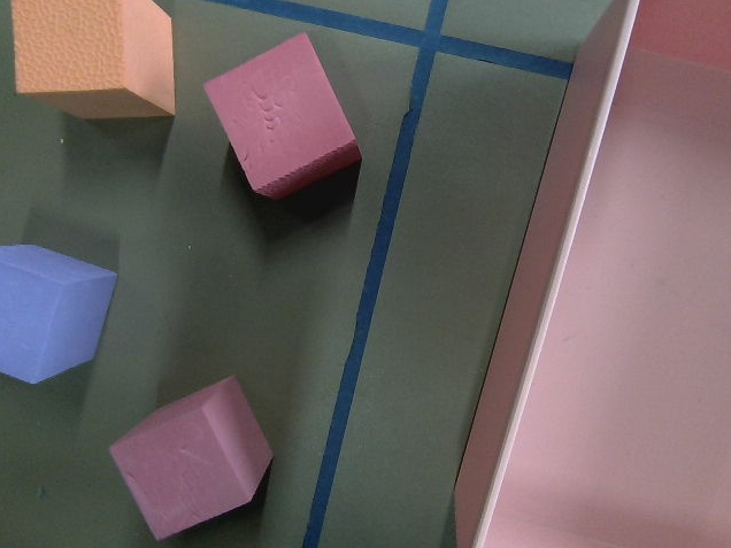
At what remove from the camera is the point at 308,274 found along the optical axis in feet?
1.113

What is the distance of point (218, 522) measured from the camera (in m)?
0.357

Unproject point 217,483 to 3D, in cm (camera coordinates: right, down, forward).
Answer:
(-8.1, 11.5, 29.3)

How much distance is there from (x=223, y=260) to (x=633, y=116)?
268 mm

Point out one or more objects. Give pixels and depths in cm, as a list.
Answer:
- pink tray [620,318]: 32.8 cm

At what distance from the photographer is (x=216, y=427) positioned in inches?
11.59

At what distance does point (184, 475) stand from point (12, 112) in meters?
0.255

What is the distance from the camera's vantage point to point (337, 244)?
337 millimetres

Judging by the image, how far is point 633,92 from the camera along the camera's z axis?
31.7cm

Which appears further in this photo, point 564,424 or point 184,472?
point 564,424

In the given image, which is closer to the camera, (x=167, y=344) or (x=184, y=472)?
(x=184, y=472)

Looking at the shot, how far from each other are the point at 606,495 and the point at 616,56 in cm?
26.4

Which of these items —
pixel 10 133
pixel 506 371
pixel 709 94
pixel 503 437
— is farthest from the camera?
pixel 10 133

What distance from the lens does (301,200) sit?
33.6cm

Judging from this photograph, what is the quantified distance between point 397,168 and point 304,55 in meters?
0.090

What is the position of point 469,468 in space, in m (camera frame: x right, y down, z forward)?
(0.061, 0.114, 0.313)

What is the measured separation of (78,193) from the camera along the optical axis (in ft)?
1.128

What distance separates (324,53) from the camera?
32.7 centimetres
